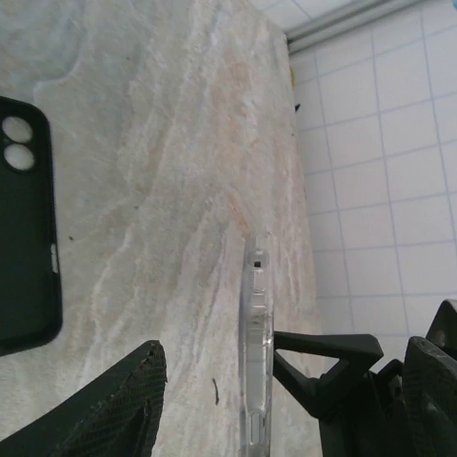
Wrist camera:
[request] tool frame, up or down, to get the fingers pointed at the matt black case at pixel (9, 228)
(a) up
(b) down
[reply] b
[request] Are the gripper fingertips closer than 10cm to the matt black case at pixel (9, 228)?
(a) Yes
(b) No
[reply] b
